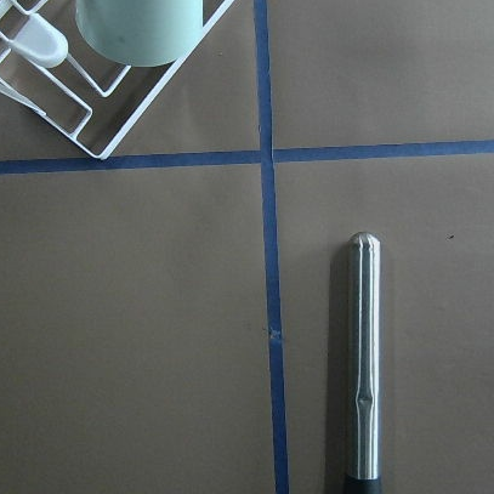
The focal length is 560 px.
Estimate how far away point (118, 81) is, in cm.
41.8
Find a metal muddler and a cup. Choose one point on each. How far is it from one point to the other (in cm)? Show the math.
Metal muddler: at (362, 472), depth ~ 39.9 cm
Cup: at (137, 5), depth ~ 29.5 cm
Offset in the image plane ~ 32.3 cm
Depth offset = 39.9 - 29.5 = 10.4 cm
Distance = sqrt(offset in the image plane**2 + depth offset**2) = sqrt(32.3**2 + 10.4**2) = 33.9 cm
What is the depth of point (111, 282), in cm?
41.7
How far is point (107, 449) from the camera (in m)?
0.413
